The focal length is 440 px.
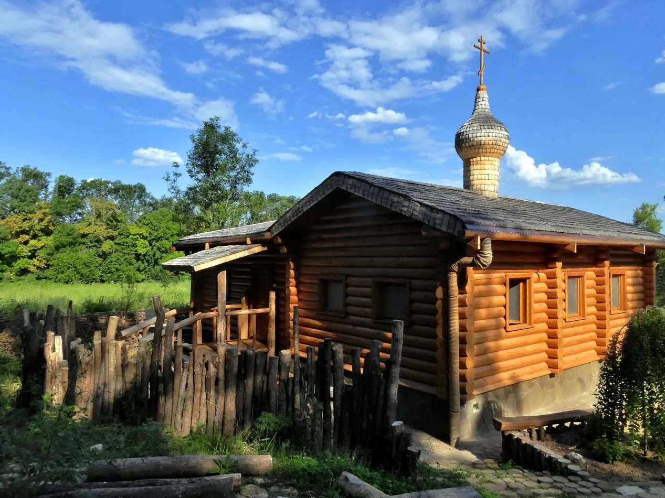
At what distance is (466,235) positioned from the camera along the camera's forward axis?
22.1ft

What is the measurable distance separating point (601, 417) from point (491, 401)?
1829mm

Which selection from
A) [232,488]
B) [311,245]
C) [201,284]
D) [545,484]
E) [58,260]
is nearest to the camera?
[232,488]

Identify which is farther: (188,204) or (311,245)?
(188,204)

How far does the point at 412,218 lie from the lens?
7984 mm

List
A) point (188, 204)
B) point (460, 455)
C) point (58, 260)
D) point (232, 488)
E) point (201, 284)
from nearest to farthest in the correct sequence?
point (232, 488), point (460, 455), point (201, 284), point (188, 204), point (58, 260)

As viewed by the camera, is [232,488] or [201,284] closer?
[232,488]

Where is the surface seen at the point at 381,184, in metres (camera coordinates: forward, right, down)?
(8.73, 0.98, -1.27)

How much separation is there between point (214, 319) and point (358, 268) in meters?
5.40

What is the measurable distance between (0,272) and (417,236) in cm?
3967

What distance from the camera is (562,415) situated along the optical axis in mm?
7514

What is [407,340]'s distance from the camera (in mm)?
8676

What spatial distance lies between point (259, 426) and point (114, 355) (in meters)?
2.50

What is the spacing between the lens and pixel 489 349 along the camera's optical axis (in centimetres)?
839

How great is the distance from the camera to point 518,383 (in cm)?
895

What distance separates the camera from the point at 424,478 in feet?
17.3

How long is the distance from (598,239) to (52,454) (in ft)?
34.0

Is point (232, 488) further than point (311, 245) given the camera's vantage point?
No

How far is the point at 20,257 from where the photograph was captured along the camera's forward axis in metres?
37.5

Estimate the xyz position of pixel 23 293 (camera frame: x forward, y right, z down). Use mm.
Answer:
(22929, -16079, 2310)

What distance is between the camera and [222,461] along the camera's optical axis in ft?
14.8

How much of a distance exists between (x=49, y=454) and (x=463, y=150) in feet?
39.7

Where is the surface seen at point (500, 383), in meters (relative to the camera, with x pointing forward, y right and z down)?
(8.53, 3.25, 2.60)
